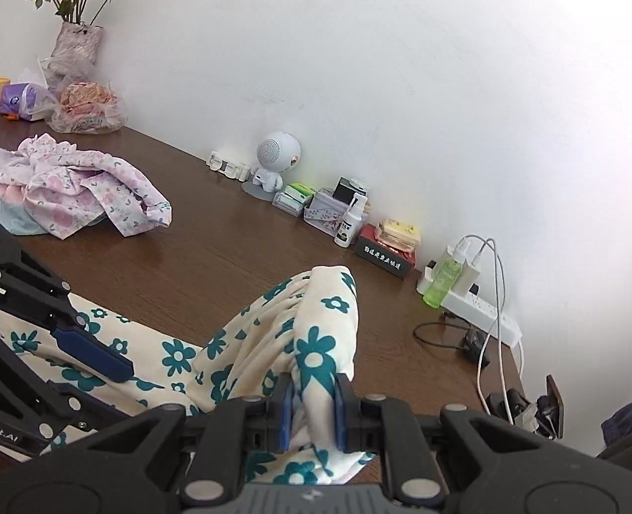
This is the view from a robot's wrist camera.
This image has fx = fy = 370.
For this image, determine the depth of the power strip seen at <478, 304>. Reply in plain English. 24.6in, roughly.
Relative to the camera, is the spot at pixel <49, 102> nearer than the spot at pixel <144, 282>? no
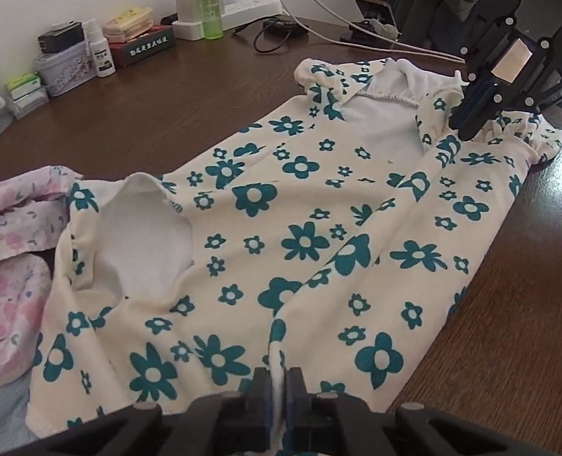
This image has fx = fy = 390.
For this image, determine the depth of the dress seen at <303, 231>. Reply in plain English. 10.4in, roughly.
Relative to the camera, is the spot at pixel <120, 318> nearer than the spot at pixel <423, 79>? yes
